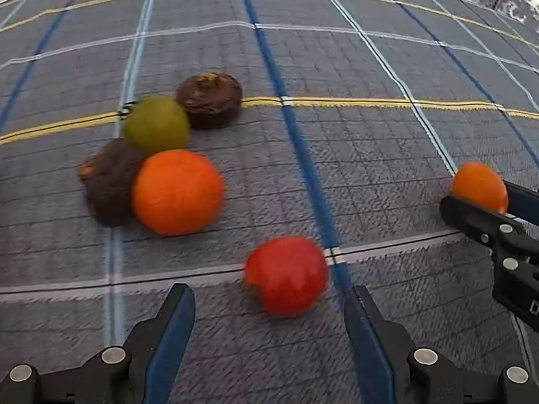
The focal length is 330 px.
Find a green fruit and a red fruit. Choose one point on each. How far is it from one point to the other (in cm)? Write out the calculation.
Green fruit: at (156, 125), depth ≈ 14.9 cm
Red fruit: at (286, 275), depth ≈ 11.9 cm
Difference across the image ≈ 8.8 cm
Depth difference = 14.9 - 11.9 = 3.0 cm
Total distance = sqrt(difference across the image^2 + depth difference^2) = sqrt(8.8^2 + 3.0^2) = 9.3 cm
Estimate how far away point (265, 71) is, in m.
0.23
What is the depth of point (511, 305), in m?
0.10
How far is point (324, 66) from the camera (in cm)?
23.7
